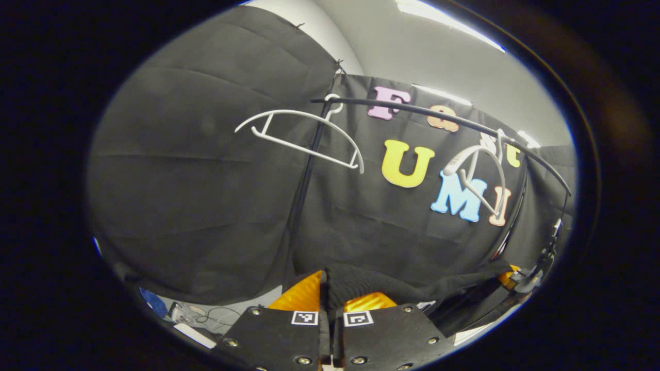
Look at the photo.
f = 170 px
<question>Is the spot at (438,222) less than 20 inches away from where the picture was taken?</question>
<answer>Nope.</answer>
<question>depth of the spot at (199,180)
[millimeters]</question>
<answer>About 516 millimeters from the camera.</answer>
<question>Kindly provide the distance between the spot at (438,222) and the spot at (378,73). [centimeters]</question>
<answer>I'd say 303.8 centimeters.</answer>
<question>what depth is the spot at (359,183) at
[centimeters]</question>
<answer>102.5 centimeters or so.</answer>
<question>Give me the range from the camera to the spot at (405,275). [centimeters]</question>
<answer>It's about 85.0 centimeters away.</answer>
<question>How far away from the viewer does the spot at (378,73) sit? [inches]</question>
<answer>Around 89.1 inches.</answer>
